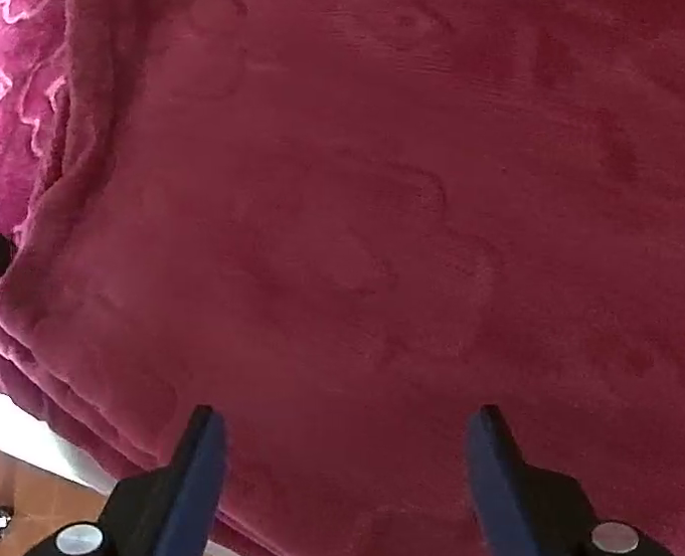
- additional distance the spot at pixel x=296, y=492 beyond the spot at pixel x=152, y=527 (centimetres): 7.8
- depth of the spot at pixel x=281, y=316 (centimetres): 17.8
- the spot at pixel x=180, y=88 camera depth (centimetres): 21.1
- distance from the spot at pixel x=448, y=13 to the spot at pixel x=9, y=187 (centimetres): 25.9
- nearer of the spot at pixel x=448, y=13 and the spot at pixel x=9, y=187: spot at pixel x=448, y=13
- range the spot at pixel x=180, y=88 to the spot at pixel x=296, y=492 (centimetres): 14.2
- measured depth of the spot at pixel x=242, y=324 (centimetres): 18.3
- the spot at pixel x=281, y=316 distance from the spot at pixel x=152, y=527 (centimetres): 9.9
